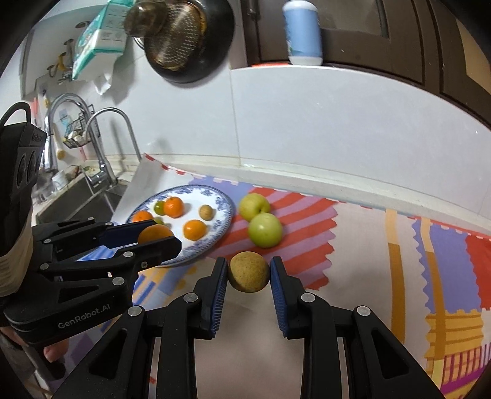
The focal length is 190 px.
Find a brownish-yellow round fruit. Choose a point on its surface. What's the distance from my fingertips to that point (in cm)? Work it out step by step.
Where the fingertips would meet: pixel (249, 263), depth ≈ 12.9 cm
Brownish-yellow round fruit: pixel (249, 272), depth ≈ 10.7 cm
Forward = object depth − fingertip depth = 10.7 − 12.9 = -2.2 cm
Right of the fingertips ≈ -0.1 cm
Down from the fingertips ≈ -0.1 cm
Total distance = √(forward² + right² + down²) = √((-2.2)² + (-0.1)² + (-0.1)²) = 2.2 cm
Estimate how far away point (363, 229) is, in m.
0.278
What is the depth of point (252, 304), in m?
0.206
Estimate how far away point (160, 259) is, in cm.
12.9
